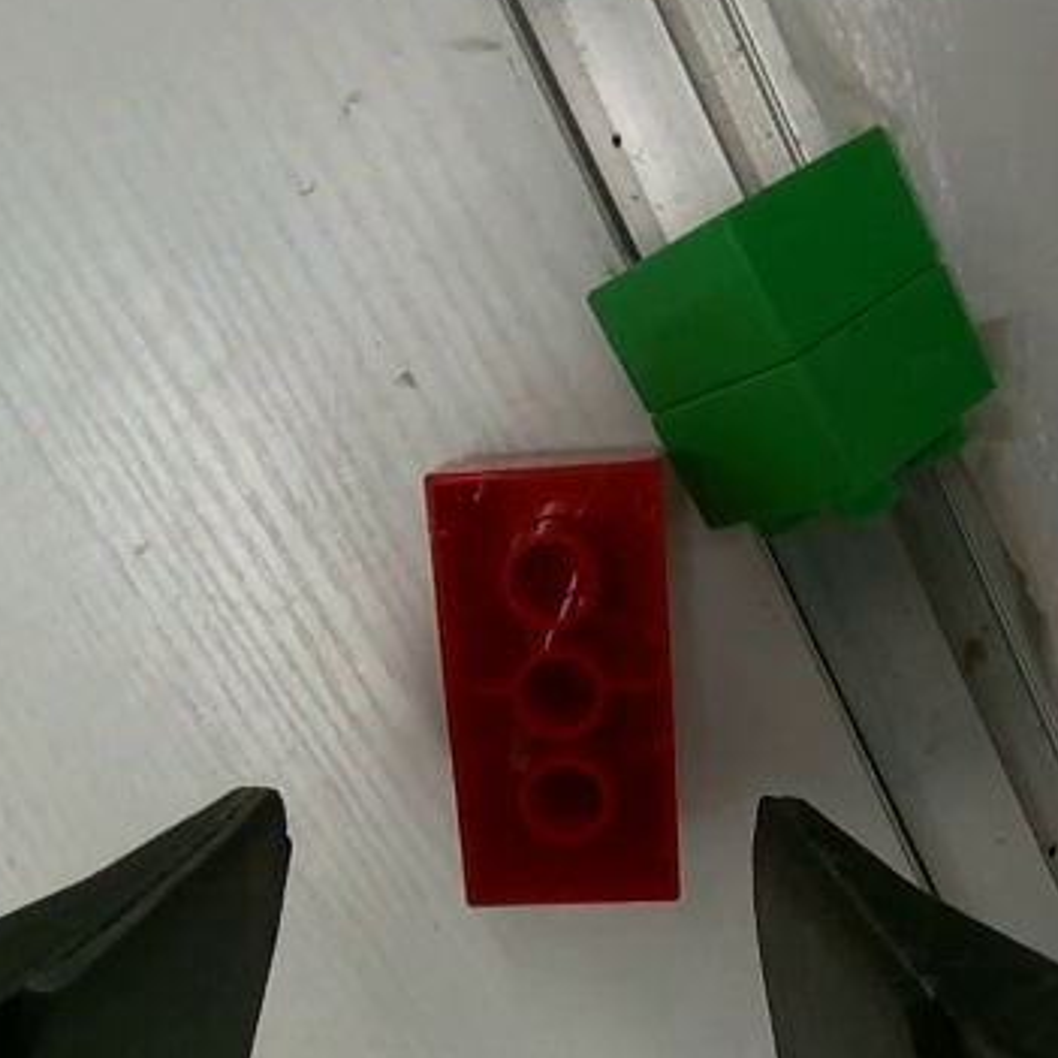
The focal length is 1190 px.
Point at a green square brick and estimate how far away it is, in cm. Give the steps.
Position in the image: (776, 272)
Endpoints: (623, 360), (913, 199)
Apparent size = √((913 - 623)² + (360 - 199)²) = 332 px
Real size ≈ 4.3 cm
Depth = focal length × real size / apparent size = 1190 × 4.3 / 332 = 15.4 cm
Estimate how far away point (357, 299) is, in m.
0.173
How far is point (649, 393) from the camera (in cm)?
16.6
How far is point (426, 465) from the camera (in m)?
0.179
